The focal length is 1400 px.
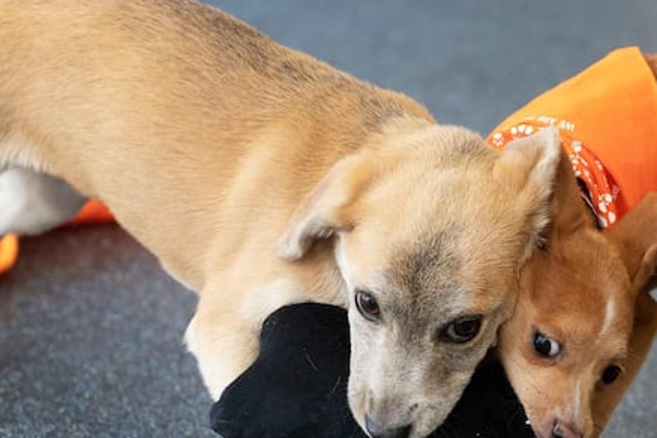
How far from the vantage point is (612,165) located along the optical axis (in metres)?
2.50

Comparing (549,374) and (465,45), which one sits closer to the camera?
(549,374)

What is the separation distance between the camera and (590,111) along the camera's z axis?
2.57 meters

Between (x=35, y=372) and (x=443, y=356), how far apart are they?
1.23 meters

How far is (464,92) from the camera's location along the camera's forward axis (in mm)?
4782

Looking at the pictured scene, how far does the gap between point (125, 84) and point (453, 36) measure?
295cm

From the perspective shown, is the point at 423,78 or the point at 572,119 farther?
the point at 423,78

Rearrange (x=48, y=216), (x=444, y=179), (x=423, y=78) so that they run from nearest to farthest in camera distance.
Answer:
(x=444, y=179)
(x=48, y=216)
(x=423, y=78)

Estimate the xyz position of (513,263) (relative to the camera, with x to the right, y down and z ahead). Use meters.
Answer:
(0.29, 0.07, 2.15)

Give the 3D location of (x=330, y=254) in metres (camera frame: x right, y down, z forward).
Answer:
(0.00, 0.06, 2.30)

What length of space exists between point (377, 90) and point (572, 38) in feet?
10.0

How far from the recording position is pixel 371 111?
96.8 inches

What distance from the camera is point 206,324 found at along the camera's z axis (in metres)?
2.41

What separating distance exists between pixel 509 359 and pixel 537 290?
132 millimetres

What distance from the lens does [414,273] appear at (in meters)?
2.09

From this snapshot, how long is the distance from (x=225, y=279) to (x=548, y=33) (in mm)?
3316

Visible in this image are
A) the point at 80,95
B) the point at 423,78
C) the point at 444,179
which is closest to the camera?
the point at 444,179

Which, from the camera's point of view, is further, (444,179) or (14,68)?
(14,68)

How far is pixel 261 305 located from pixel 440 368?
0.36m

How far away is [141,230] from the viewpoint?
8.59ft

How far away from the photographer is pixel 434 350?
7.00ft

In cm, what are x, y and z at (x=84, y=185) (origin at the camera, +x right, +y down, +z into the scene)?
(-46, -6, 267)

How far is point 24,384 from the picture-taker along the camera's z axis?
3.01m
